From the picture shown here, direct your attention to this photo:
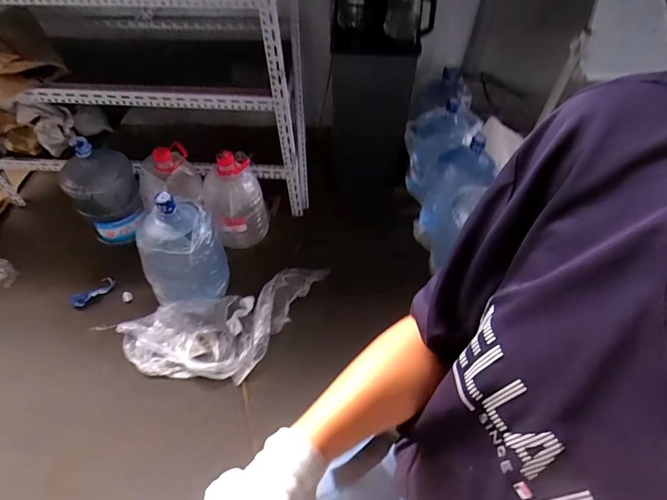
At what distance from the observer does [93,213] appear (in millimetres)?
1566

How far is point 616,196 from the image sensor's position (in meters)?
0.211

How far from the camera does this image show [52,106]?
5.048 ft

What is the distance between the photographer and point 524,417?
0.235 m

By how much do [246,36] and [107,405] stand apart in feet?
5.427

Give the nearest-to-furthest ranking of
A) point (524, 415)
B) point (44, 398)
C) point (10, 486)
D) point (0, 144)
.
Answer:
point (524, 415) → point (10, 486) → point (44, 398) → point (0, 144)

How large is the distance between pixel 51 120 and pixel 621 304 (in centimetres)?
196.6

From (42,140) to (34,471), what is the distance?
1.266 m

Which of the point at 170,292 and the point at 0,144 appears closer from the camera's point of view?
the point at 170,292

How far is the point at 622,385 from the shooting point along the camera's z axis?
0.194 m

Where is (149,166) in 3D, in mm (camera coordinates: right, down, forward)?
(-704, -319, 1525)

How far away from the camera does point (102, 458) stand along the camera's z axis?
1321mm

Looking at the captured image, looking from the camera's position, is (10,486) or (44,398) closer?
(10,486)

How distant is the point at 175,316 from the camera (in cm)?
147.8

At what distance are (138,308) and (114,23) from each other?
1.283 m

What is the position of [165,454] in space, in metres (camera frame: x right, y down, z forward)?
(-0.532, 0.647, 1.261)

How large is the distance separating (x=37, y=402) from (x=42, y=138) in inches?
41.32

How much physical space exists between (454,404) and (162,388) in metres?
1.364

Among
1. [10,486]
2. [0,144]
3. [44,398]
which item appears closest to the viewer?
[10,486]

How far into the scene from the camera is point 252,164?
1.669 meters

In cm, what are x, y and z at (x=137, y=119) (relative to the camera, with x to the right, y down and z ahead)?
(-107.9, -71.9, 219.1)

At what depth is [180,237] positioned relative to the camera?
49.36 inches

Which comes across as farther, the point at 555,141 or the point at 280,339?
the point at 280,339
